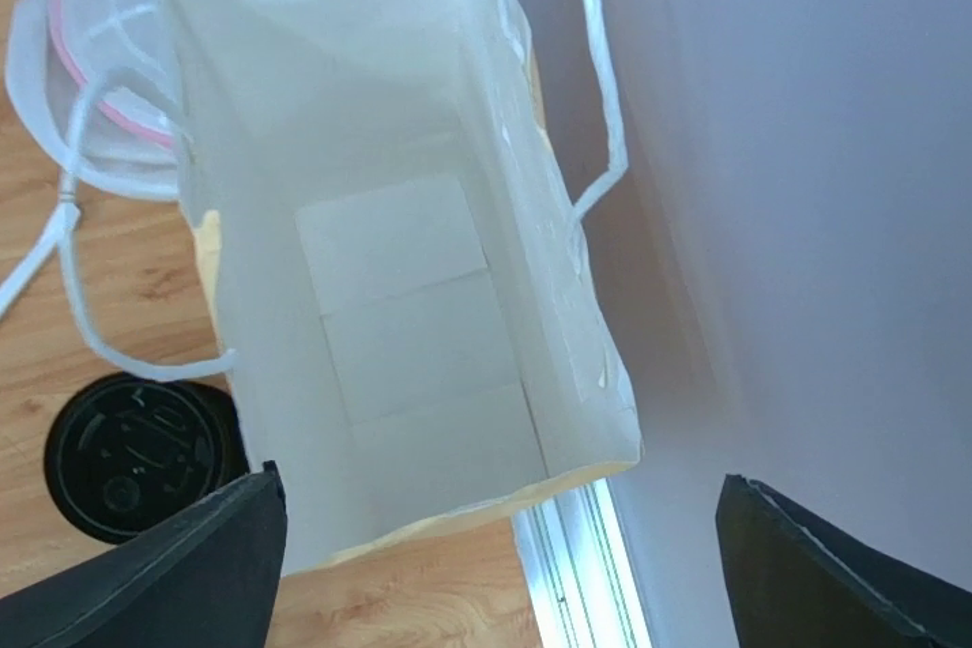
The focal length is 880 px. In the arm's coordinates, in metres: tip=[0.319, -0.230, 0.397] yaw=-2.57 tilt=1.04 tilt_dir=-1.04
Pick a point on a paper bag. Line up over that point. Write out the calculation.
Paper bag: at (384, 215)
Spot straight below the gripper: (459, 520)
Gap right in the picture: about -0.048 m
Gap up in the picture: about 0.188 m
Picture right, in the arm's axes = (cos(yaw), sin(yaw)) = (cos(-2.57), sin(-2.57)) = (-0.841, -0.541)
Picture up, in the arm's axes = (-sin(yaw), cos(yaw)) = (0.541, -0.841)
Move = gap right * picture right + gap up * picture up = -0.048 * (-0.841, -0.541) + 0.188 * (0.541, -0.841) = (0.142, -0.132) m
Goal = tip + move = (0.319, -0.230) + (0.142, -0.132) = (0.461, -0.362) m
Length of the move = sqrt(0.142^2 + (-0.132)^2) = 0.194 m
Lined up before the move (within 0.02 m)? 0.194 >= 0.02, so no
